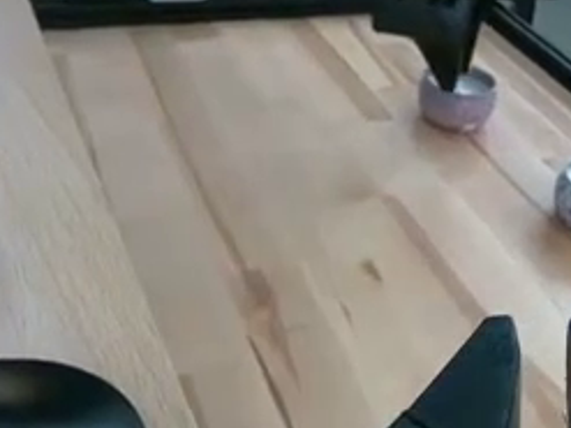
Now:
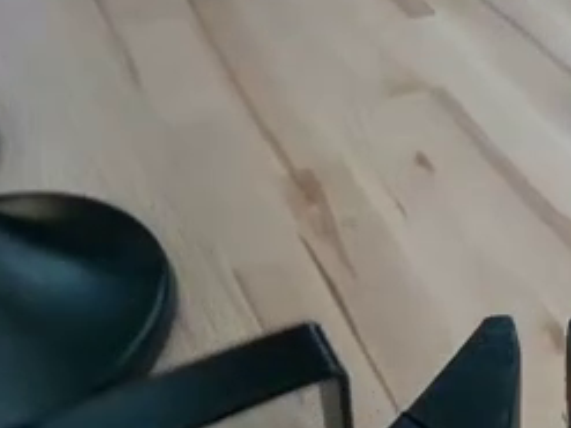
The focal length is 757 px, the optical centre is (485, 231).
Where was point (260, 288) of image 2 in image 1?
[204, 390]
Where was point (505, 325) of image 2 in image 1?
on the gripper
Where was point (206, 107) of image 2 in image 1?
[164, 201]
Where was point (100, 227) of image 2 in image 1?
[86, 398]
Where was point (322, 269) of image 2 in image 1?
[268, 377]
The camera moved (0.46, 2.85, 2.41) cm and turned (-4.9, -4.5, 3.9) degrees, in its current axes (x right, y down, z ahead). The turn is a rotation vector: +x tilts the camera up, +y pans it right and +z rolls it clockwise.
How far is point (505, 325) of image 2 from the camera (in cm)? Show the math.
Same point in image 1: it moves with the camera, so can't triangulate
Depth by eye ≈ 10.3 cm
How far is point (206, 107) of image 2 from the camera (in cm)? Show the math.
Same point in image 1: (164, 201)
Lens distortion: small
Without the rotation = (164, 201) rotated by (4.9, 4.5, -3.9) degrees = (227, 157)
Parallax in y = 157 − 107 = 50 px
Pixels from centre = 157 − 231 = -74 px
Depth = (focal length × move down − pixels from centre × move ahead) ÷ parallax = (757 × 2.85 − (-74) × 2.41) ÷ 50 = (2157.45 − (-178.34)) ÷ 50 = 2335.79 ÷ 50 = 46.7 cm
